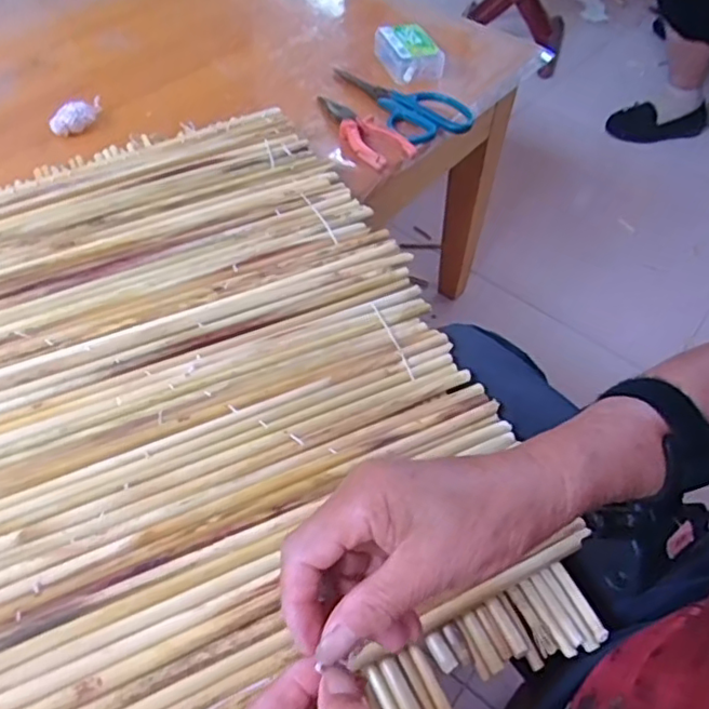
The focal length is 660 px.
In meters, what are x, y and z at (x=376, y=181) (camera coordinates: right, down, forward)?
(0.022, -0.170, 0.645)

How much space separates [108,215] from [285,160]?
17.0 centimetres

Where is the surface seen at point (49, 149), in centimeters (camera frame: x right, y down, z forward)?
(-29.9, -20.1, 64.5)

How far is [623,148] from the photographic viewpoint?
4.316 ft

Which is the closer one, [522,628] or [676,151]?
[522,628]

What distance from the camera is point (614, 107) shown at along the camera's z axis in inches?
52.76

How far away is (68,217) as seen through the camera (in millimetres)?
552

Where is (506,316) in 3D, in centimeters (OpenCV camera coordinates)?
(25.6, -6.5, 111.1)

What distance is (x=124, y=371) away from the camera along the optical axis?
0.466 m

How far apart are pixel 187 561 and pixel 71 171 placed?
389 mm

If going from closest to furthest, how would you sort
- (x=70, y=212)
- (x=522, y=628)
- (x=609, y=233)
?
(x=522, y=628), (x=70, y=212), (x=609, y=233)

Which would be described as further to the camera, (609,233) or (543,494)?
(609,233)

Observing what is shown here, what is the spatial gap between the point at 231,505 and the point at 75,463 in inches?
4.06

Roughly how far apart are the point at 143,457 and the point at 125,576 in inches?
3.09

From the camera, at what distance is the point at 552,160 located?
1.274 meters

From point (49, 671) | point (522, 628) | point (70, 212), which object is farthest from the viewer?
point (70, 212)

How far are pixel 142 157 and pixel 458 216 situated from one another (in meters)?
0.530

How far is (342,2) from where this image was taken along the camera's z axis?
2.800ft

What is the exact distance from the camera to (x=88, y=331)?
0.483m

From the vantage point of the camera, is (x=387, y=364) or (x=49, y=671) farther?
(x=387, y=364)

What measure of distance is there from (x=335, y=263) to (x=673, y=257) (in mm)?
886

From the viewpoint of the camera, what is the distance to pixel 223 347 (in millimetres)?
487

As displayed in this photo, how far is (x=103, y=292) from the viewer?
505 mm
